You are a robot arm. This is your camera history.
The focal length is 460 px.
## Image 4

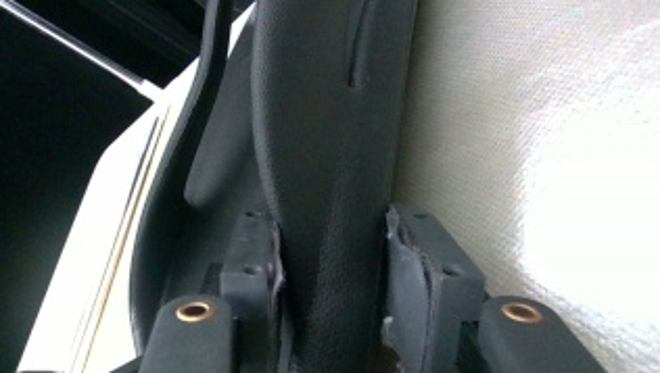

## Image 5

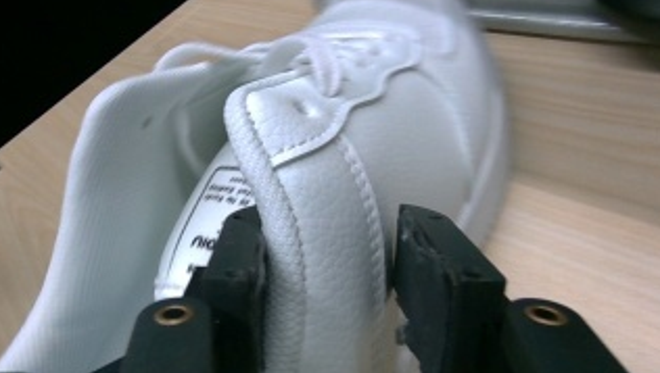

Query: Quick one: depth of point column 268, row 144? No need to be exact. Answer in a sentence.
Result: Point column 268, row 144 sits about 9 centimeters away.
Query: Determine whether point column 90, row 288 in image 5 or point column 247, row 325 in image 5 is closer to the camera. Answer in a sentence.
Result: I'd say point column 247, row 325 in image 5.
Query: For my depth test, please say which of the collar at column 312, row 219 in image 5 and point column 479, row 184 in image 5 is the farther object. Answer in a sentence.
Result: That would be point column 479, row 184 in image 5.
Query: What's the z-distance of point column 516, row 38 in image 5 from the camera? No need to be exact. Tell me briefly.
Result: Depth: 26 centimeters.
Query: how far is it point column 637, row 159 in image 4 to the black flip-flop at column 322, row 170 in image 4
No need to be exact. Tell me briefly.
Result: 6 centimeters or so.
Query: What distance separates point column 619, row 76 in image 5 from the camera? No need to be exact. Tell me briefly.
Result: Roughly 22 centimeters from the viewpoint.
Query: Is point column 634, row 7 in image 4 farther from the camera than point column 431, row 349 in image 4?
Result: yes
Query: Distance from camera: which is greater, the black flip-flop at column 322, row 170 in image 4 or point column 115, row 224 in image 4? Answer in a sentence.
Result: That's point column 115, row 224 in image 4.
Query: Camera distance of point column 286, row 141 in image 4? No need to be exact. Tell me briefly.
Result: Somewhere near 9 centimeters.
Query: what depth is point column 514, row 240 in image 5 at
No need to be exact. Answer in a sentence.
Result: That's 18 centimeters.
